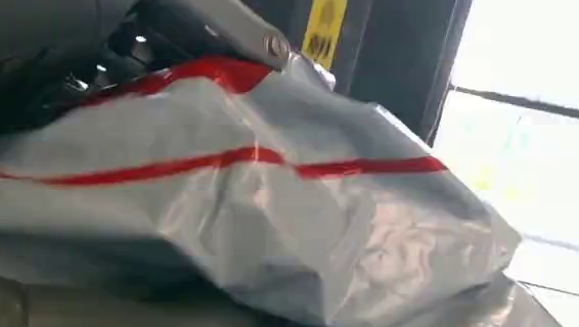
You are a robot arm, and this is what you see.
What depth would a depth sensor at the camera report for pixel (394,69)?
0.284m
I'm checking: pixel (572,68) further than 0.8m from the camera? (Y/N)
Y
Report the depth value at pixel (396,1).
0.279m
